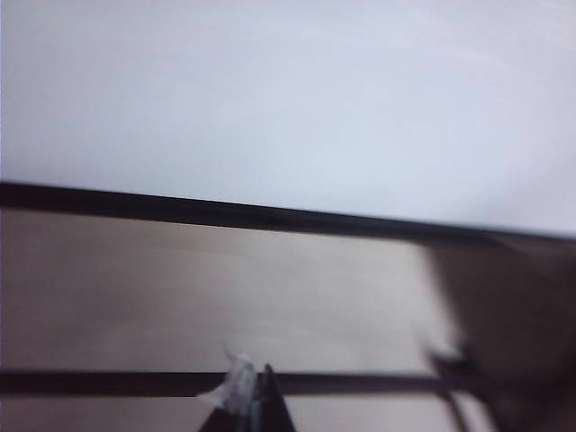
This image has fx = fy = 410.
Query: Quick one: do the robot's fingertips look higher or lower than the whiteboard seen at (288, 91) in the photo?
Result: lower
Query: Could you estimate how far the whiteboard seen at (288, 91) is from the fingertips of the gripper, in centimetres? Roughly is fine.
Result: approx. 33 centimetres
